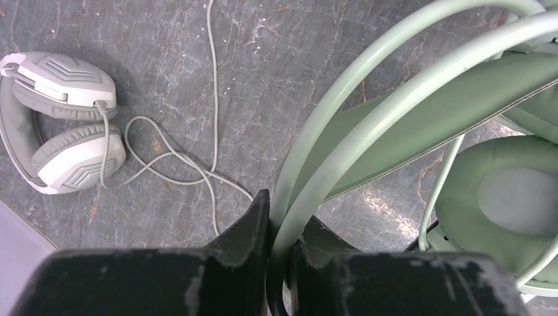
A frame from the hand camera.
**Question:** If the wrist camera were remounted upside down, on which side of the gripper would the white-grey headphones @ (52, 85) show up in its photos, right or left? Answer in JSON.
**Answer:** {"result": "right"}

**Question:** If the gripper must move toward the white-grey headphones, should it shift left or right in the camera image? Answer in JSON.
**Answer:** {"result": "left"}

